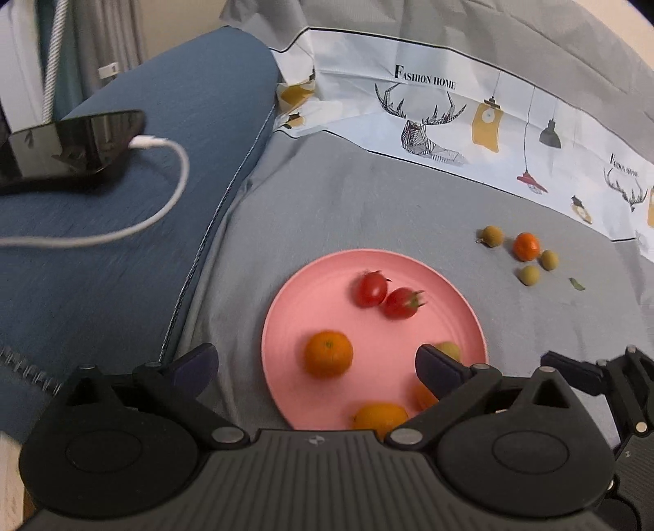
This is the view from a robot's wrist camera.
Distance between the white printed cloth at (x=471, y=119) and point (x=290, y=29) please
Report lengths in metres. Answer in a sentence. The distance from the white printed cloth at (x=471, y=119) to point (x=290, y=29) is 0.390 m.
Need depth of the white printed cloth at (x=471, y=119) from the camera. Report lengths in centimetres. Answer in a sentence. Relative to the camera, the white printed cloth at (x=471, y=119) sits at a depth of 50.4 cm.
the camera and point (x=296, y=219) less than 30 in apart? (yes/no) yes
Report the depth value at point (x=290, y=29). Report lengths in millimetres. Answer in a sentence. From the lens, point (x=290, y=29) is about 403 mm away.
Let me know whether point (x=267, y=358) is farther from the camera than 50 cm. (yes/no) no
